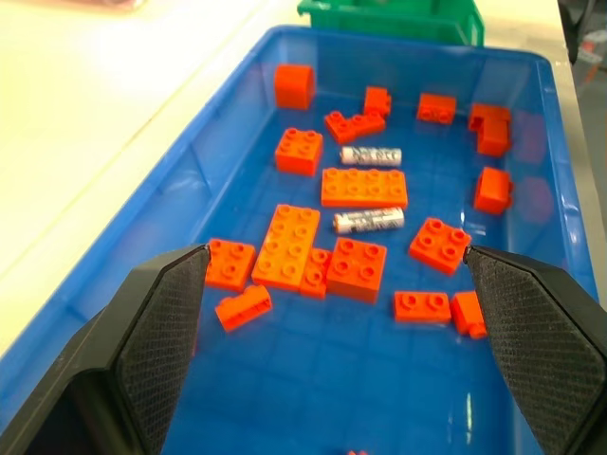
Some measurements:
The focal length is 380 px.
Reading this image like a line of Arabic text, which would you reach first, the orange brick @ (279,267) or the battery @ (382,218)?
the battery
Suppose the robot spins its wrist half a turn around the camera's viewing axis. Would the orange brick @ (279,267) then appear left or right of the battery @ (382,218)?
right
